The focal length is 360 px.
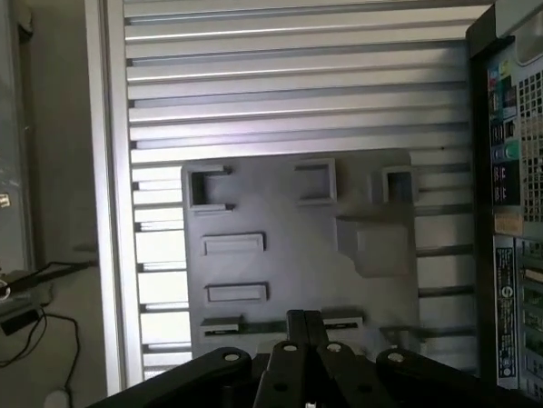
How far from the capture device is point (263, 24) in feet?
1.15

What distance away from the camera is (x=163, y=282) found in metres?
0.35

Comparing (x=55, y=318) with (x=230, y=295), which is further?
(x=55, y=318)

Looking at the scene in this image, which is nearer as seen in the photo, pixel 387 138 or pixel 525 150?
pixel 525 150

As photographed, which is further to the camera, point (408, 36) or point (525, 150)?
point (408, 36)

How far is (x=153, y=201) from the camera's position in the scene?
35.0cm

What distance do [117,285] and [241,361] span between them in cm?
29.5

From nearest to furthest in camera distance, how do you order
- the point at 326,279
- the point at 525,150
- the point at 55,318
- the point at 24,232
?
1. the point at 525,150
2. the point at 326,279
3. the point at 24,232
4. the point at 55,318

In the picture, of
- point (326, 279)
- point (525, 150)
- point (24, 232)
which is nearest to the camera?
point (525, 150)

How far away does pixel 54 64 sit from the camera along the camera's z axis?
1215 mm

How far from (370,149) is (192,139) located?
0.563 feet

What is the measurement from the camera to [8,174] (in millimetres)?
1087

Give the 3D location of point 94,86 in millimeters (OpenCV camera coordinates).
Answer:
(-172, -114, 350)

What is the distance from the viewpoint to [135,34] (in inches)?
13.91

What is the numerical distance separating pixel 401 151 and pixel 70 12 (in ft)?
4.39

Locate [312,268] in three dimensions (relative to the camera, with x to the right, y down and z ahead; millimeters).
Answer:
(39, 61, 334)

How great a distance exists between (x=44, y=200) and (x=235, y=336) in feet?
3.79

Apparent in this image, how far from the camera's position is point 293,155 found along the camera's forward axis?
340 millimetres

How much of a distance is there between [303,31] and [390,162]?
0.500 feet

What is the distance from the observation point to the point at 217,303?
1.076ft

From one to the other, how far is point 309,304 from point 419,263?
11.4cm

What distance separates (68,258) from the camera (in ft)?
3.95

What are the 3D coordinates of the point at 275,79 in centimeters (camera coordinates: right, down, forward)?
(0.4, -12.0, 34.8)
